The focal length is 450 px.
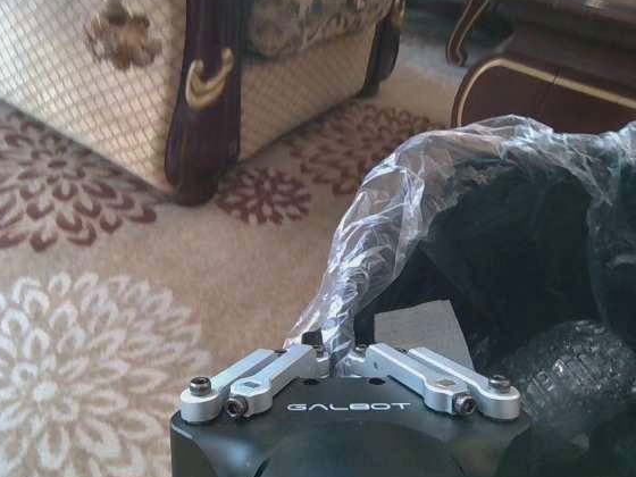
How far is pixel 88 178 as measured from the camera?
95.1 centimetres

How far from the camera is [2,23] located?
89.1 cm

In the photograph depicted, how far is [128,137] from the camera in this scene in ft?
2.668

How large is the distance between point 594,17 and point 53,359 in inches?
33.04

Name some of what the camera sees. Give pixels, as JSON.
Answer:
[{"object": "armchair", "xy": [93, 60]}, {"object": "clear bag liner", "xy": [434, 184]}]

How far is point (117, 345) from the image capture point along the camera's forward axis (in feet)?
2.170

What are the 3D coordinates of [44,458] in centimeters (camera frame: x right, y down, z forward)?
(-33.1, 26.7, 53.3)

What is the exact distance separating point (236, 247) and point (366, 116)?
723 mm

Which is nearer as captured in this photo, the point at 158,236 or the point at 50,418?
the point at 50,418

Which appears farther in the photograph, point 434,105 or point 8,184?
point 434,105

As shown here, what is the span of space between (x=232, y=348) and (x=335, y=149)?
0.683 m

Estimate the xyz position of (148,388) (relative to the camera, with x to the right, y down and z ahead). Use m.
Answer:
(-0.237, 0.210, 0.619)

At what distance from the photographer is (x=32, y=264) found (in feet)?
2.477

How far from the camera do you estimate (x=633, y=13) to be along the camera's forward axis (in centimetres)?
51.9

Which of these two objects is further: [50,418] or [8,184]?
[8,184]

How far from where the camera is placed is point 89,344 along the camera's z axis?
0.656 m

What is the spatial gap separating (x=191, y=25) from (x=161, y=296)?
0.444m

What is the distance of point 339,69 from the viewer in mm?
1203
